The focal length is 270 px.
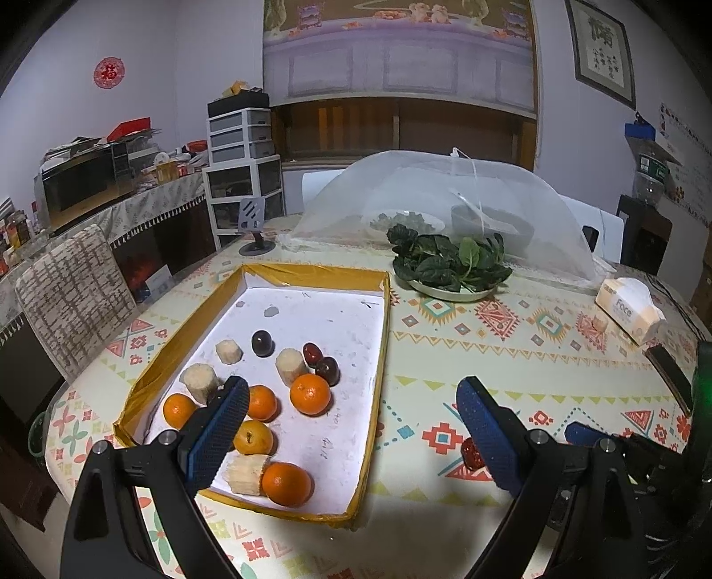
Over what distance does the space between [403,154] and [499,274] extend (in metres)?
0.351

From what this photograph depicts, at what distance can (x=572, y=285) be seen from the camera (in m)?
0.415

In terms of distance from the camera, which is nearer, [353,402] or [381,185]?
[353,402]

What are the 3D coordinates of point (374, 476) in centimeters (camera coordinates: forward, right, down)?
(18.9, 1.7, 14.1)

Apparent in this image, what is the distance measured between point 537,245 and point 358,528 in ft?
1.781

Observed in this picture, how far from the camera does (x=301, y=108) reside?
1387mm

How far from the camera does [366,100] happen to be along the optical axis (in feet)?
4.172

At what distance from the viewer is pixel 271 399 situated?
0.224 meters

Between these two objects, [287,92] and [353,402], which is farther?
[287,92]

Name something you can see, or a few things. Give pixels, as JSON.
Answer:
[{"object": "mesh food cover", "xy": [445, 213]}, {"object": "dark phone", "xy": [672, 374]}, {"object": "yellow-rimmed tray", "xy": [383, 338]}]

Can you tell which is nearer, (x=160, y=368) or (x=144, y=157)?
(x=160, y=368)

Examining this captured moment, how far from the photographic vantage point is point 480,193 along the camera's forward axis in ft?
1.734

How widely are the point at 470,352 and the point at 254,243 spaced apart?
50.2 centimetres

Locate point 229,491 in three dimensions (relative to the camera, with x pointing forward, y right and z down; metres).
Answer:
(0.165, -0.100, 0.153)

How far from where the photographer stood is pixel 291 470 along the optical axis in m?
0.164

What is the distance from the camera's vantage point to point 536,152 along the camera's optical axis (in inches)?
41.51

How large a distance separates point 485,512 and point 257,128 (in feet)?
5.537

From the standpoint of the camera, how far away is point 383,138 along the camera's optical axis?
1.378 m
